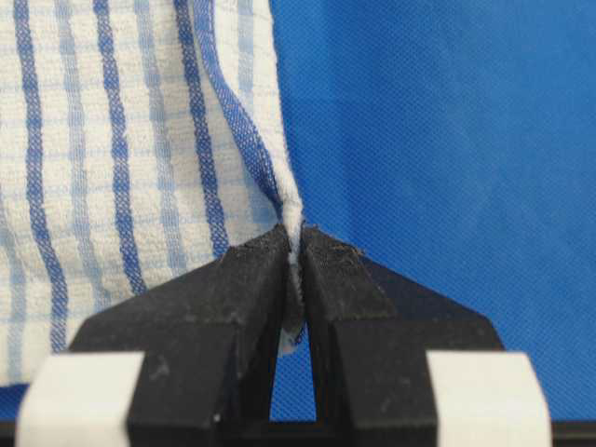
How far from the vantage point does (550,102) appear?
0.194 m

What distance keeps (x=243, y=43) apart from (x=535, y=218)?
10.9 cm

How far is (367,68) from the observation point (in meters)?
0.192

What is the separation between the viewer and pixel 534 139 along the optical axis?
19.1 cm

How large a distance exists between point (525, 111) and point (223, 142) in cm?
9.8

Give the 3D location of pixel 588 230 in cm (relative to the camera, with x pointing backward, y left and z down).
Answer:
(-18.7, -9.5, 0.3)

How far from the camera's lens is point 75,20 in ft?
0.618

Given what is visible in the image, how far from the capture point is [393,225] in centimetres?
18.4

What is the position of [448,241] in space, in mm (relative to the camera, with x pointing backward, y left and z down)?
(-184, -50, 7)

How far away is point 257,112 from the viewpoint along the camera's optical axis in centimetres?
18.7

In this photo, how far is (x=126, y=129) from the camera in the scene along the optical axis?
18.7 centimetres

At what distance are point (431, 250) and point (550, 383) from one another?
0.054 meters

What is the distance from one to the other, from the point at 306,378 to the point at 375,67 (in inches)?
3.97

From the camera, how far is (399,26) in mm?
195

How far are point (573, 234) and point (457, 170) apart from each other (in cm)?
4.1

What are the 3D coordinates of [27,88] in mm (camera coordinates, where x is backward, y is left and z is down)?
(-186, 82, -41)

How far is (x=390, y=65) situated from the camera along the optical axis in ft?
0.632

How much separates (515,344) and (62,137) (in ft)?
0.502
